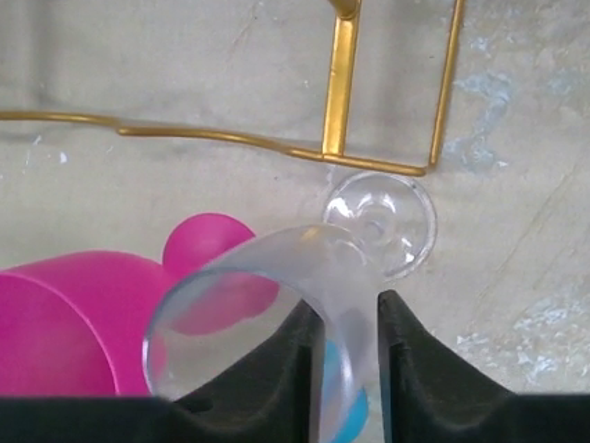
### Compute the depth of the spot at x=256, y=50 in camera coordinates. Use inches. Leave out the unit.
13.2

### Compute the depth of the spot at x=427, y=100 in camera coordinates. Use inches. Leave out the unit.
12.1

### Compute the depth of the spot at x=466, y=159 in camera coordinates. Use inches. Leave out the unit.
12.1

### Compute the depth of the spot at x=58, y=32 in camera coordinates. Use inches. Leave out the unit.
14.7

